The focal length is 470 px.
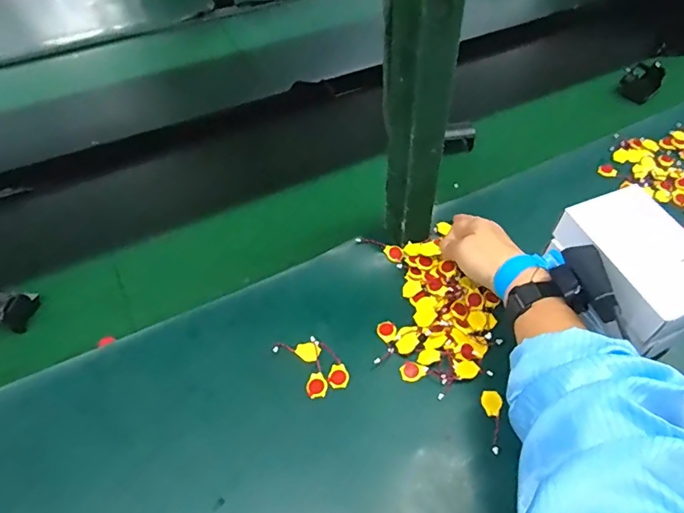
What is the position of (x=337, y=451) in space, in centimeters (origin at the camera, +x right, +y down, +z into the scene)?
(-0.4, 18.4, 44.8)

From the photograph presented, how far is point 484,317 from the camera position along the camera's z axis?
19.81 inches

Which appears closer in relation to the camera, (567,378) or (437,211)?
(567,378)

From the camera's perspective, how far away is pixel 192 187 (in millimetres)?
698

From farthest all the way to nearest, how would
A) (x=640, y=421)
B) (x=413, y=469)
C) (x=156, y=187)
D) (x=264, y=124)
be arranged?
(x=264, y=124)
(x=156, y=187)
(x=413, y=469)
(x=640, y=421)

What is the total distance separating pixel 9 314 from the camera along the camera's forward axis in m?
0.508

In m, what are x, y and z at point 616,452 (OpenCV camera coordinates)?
(0.162, 0.115, 0.267)

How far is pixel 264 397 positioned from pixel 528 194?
42.1cm

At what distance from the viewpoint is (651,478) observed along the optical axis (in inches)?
9.78

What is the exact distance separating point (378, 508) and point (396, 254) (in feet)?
0.869

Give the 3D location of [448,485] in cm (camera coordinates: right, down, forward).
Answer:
(9.7, 20.6, 42.1)

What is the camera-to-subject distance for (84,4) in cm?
119.5

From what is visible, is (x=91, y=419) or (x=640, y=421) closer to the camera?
(x=640, y=421)

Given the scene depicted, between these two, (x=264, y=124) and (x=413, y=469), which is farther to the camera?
(x=264, y=124)

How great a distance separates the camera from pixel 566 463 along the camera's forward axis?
279 mm

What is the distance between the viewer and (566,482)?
0.886 feet

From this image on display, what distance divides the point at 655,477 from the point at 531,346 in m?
0.125

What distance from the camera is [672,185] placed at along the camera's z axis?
24.56 inches

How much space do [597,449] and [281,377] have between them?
293 millimetres

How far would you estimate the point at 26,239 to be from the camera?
633 mm

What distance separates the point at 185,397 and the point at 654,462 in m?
0.393

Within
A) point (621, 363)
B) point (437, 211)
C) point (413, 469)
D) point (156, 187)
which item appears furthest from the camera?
point (156, 187)

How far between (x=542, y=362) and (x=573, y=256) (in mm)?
121
